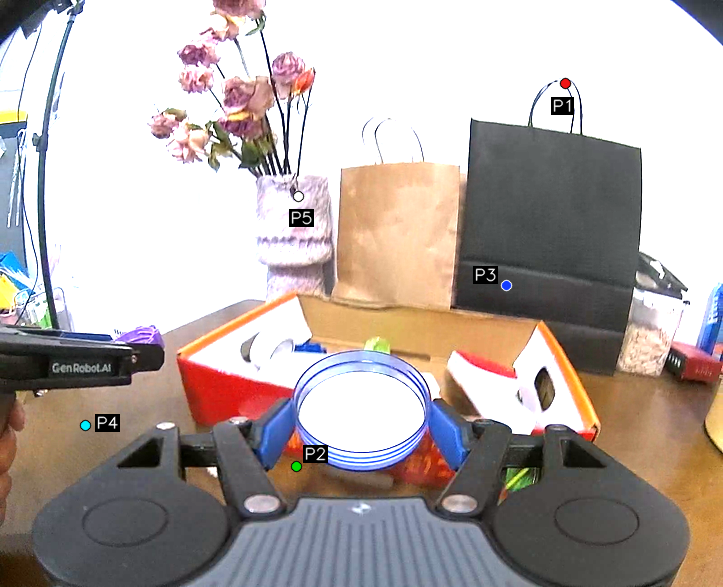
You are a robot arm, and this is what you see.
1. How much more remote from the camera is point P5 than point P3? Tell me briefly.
68 millimetres behind.
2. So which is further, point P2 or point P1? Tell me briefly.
Point P1 is more distant.
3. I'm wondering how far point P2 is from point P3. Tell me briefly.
roughly 336 millimetres
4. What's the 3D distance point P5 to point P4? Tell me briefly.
They're about 423 millimetres apart.
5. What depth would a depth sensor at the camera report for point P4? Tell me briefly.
245 millimetres.
